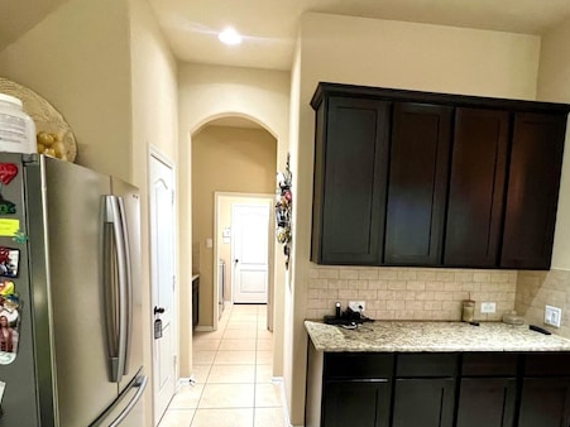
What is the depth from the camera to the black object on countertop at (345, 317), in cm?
245.9
